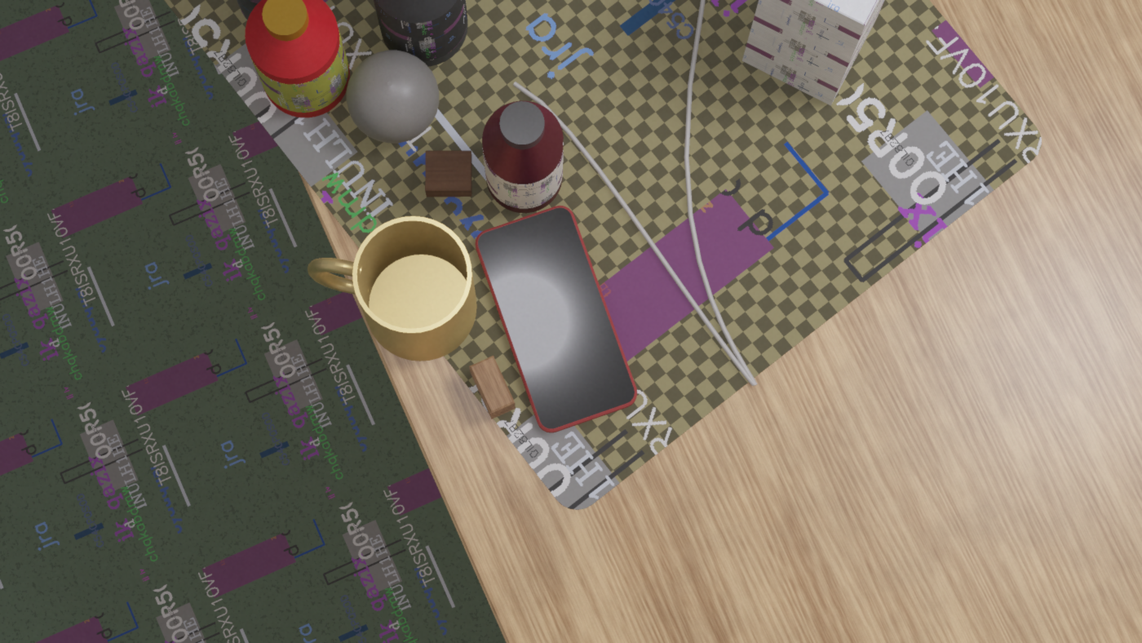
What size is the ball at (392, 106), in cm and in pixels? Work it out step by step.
Real size ≈ 6.5 cm
Endpoints: (392, 50), (392, 143)
Size in pixels = 143 − 50 = 93 px
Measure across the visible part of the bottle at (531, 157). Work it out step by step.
Real size ≈ 5.4 cm
Endpoints: (484, 157), (562, 157)
Size in pixels = 562 − 484 = 78 px
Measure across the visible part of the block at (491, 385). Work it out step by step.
Real size ≈ 4.0 cm
Endpoints: (480, 361), (504, 413)
Size in pixels = √((504 − 480)² + (413 − 361)²) = 57 px
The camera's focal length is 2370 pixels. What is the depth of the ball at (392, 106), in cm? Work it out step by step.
Depth = focal length × real size ÷ size in pixels = 2370 × 6.5 ÷ 93 = 165.6 cm
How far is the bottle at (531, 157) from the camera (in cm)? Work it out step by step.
Depth = focal length × real size ÷ size in pixels = 2370 × 5.4 ÷ 78 = 164.1 cm
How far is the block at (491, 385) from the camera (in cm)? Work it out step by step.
Depth = focal length × real size ÷ size in pixels = 2370 × 4.0 ÷ 57 = 166.3 cm
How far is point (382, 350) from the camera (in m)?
1.702
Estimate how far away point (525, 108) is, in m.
1.586
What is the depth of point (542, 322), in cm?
169.7
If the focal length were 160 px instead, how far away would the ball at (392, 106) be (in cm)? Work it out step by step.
Depth = focal length × real size ÷ size in pixels = 160 × 6.5 ÷ 93 = 11.2 cm
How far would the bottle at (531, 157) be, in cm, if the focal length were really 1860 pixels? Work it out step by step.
Depth = focal length × real size ÷ size in pixels = 1860 × 5.4 ÷ 78 = 128.8 cm
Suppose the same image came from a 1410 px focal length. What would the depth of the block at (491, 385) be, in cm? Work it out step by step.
Depth = focal length × real size ÷ size in pixels = 1410 × 4.0 ÷ 57 = 98.9 cm
